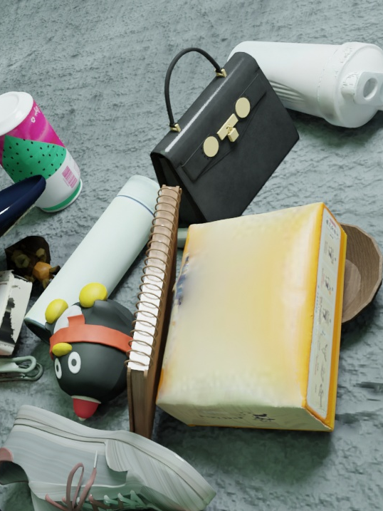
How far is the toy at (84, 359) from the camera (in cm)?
67.7
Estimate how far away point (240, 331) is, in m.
0.563
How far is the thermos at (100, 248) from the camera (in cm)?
78.5
